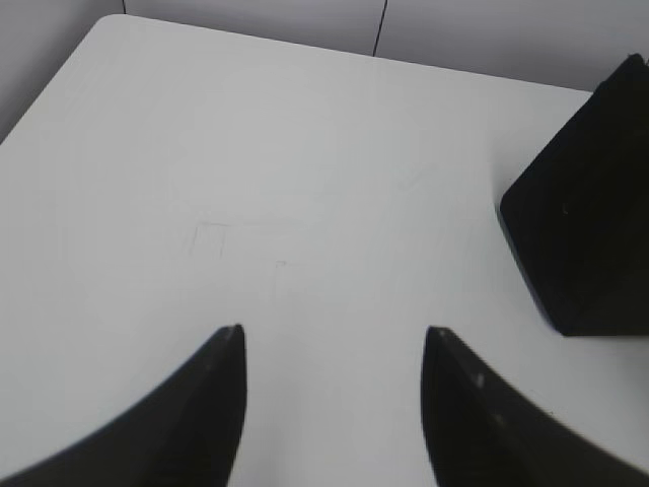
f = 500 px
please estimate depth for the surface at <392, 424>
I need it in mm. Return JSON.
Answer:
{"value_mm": 326}
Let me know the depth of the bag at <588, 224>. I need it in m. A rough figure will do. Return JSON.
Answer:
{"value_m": 0.37}
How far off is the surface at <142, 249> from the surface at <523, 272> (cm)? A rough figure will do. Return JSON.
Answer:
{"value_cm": 32}
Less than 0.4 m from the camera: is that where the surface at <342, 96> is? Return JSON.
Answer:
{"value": false}
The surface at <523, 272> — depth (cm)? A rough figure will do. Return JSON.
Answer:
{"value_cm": 44}
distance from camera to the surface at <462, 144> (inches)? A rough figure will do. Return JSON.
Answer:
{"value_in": 21}
